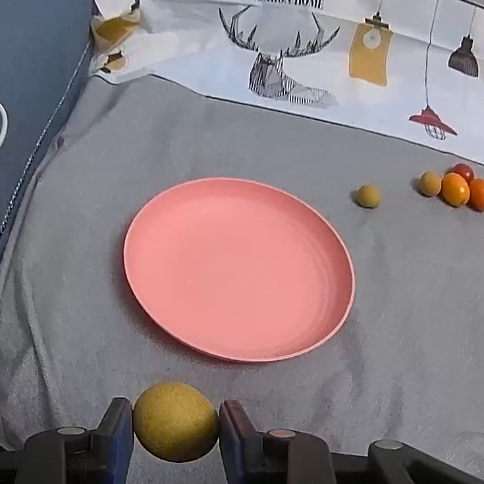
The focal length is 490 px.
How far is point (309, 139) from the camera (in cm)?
56.4
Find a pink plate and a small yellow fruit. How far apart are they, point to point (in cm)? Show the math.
Pink plate: at (233, 266), depth ≈ 42.9 cm
Small yellow fruit: at (175, 421), depth ≈ 13.1 cm
Difference in the image plane ≈ 7.6 cm
Depth difference = 42.9 − 13.1 = 29.8 cm
Distance = √(difference in the image plane² + depth difference²) = √(7.6² + 29.8²) = 30.8 cm
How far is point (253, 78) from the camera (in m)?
0.625
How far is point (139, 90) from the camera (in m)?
0.574
